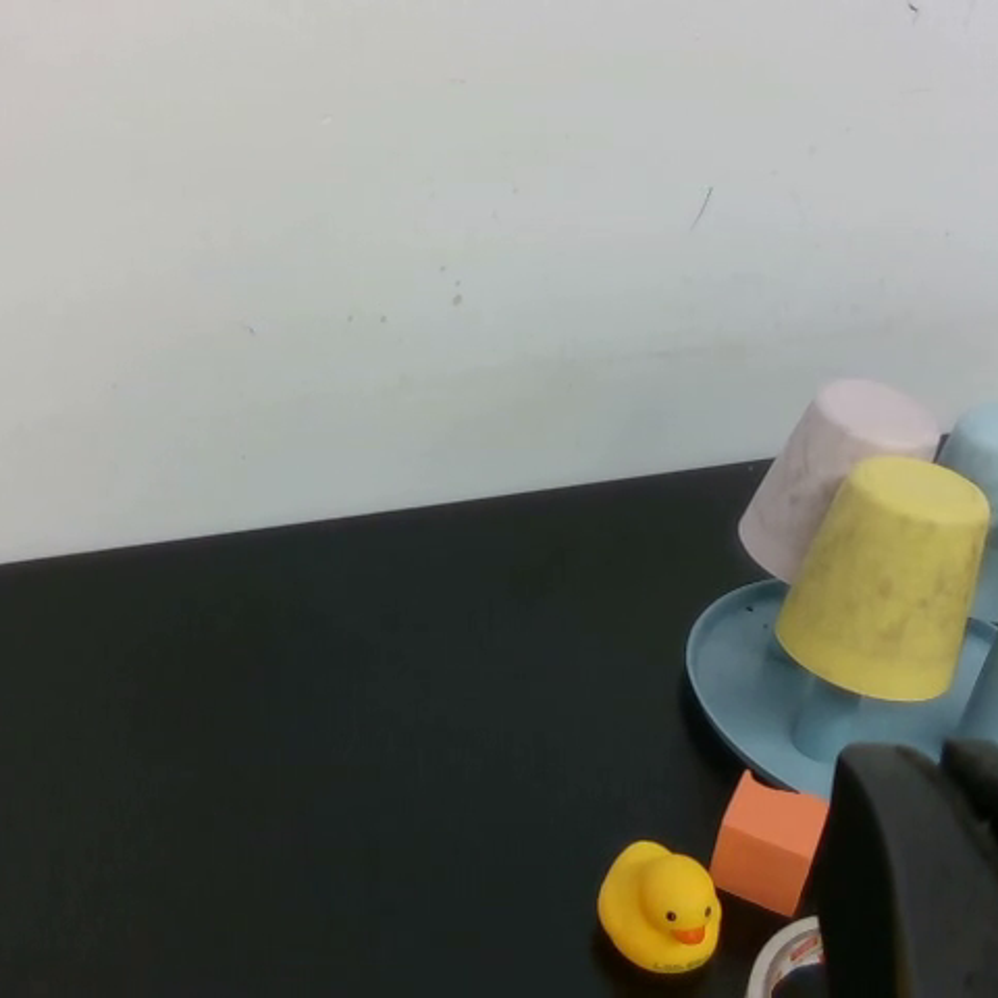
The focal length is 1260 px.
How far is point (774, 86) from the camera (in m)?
0.71
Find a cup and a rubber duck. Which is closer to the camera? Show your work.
Cup: pixel (855, 421), depth: about 57.4 cm
Rubber duck: pixel (658, 905), depth: about 46.6 cm
Compare the depths: 46.6 < 57.4
Answer: rubber duck
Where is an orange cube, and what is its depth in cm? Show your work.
Location: (768, 841)
Endpoints: (748, 899), (784, 790)
Apparent span = sqrt((784 - 748)^2 + (899 - 790)^2) = 115 px
Real span: about 4.5 cm
Distance = focal length * real span / apparent span = 1260 * 4.5 / 115 = 49.3 cm
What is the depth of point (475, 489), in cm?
76.7
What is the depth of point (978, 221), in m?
0.83
